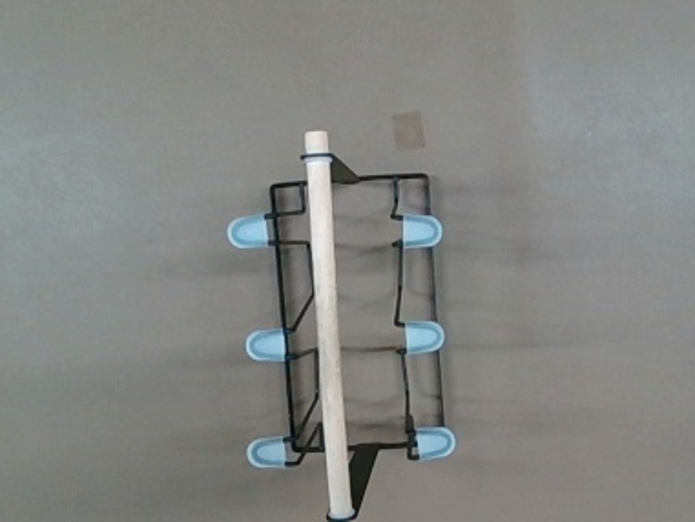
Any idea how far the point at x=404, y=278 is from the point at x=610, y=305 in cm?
17.4
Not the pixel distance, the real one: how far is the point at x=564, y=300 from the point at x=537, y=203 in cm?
8.3
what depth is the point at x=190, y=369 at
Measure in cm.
61.6
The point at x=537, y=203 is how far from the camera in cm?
57.7
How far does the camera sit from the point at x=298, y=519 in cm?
60.8
